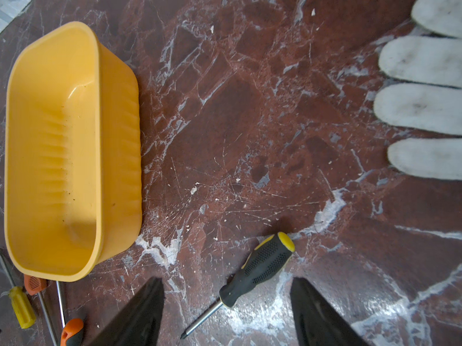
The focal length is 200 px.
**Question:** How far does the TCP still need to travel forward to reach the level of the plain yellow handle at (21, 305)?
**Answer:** Around 12.2 cm forward.

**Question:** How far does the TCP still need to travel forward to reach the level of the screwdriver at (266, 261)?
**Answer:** Around 5.2 cm forward.

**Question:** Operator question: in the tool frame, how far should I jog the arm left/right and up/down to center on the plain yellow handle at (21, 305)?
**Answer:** Go 32.1 cm to the left and 22.1 cm down.

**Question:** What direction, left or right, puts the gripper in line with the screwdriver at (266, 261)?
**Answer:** Hmm, right.

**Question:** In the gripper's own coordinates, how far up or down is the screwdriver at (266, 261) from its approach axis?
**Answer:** The TCP, moving up or down in the end effector's frame to center on the screwdriver at (266, 261), needs to go 4.4 cm down.

